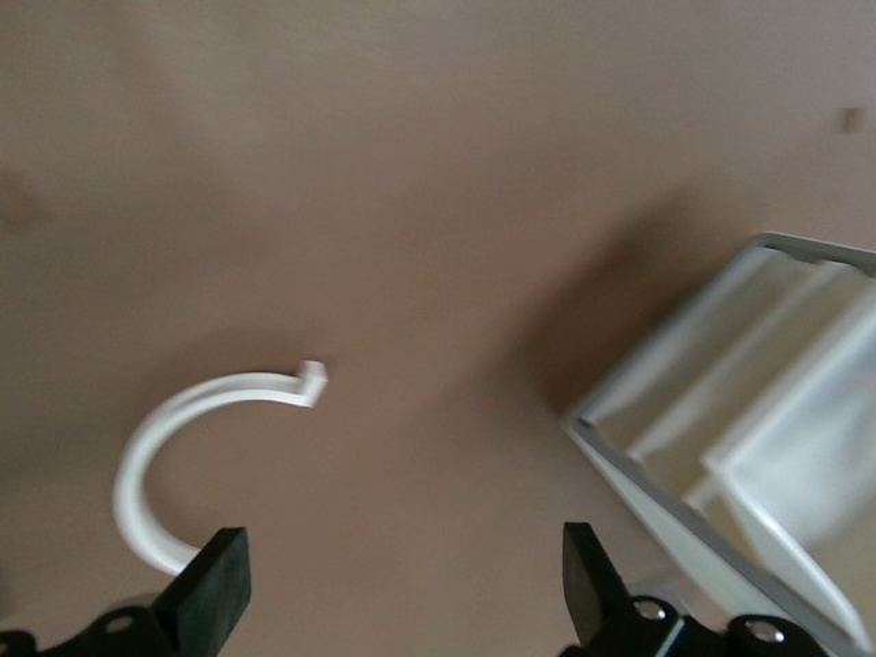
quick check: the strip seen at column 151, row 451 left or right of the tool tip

left

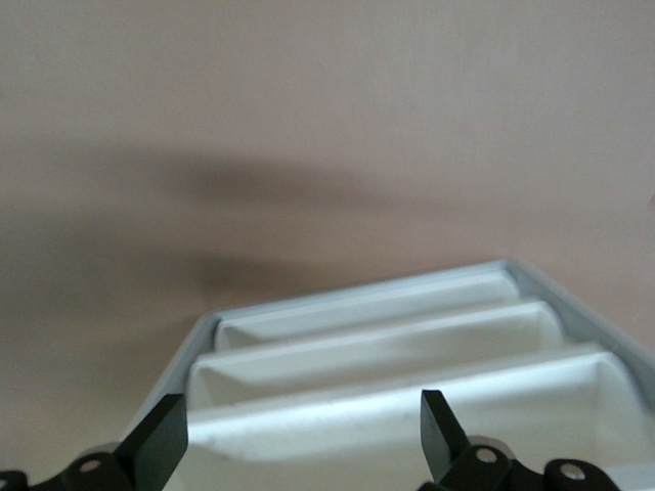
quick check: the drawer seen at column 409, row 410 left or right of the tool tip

right

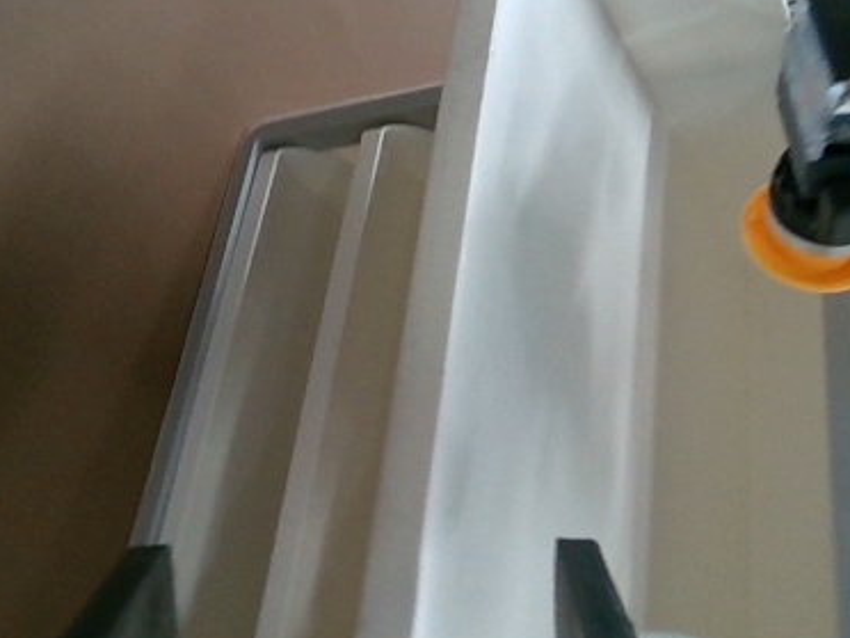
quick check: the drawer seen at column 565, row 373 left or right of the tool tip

right

